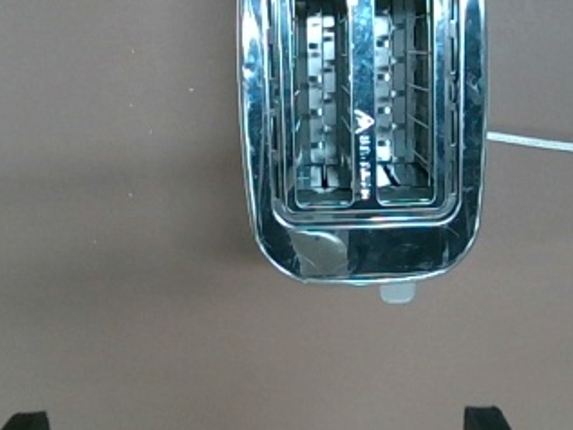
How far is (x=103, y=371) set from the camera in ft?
2.221

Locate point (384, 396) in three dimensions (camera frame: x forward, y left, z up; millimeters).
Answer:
(673, -93, -171)

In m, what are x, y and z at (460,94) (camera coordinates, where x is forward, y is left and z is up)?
(0.425, -0.107, 0.074)

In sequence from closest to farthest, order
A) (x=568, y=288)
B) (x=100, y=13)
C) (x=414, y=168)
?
(x=414, y=168), (x=100, y=13), (x=568, y=288)

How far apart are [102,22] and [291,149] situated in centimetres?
25.7

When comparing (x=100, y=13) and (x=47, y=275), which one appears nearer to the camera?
(x=100, y=13)

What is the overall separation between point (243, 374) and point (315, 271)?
252mm

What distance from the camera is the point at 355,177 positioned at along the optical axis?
1.483 feet

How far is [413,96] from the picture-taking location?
468 millimetres

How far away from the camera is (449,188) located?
1.451 feet

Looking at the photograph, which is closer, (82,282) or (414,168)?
(414,168)

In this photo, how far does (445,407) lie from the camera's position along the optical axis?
0.673 metres

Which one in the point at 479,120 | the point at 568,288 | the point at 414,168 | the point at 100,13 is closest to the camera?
the point at 479,120

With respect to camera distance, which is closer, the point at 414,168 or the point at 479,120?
the point at 479,120

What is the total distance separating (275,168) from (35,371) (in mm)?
377

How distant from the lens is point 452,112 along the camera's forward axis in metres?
0.430

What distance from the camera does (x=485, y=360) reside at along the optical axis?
25.98 inches

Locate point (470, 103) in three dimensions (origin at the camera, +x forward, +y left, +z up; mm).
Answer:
(426, -114, 69)

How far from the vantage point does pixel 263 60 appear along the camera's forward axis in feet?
1.401

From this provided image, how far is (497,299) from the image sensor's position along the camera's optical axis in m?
0.644

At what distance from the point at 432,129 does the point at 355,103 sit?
51 mm

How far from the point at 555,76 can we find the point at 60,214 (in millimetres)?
457

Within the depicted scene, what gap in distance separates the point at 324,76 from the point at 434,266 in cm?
16.6
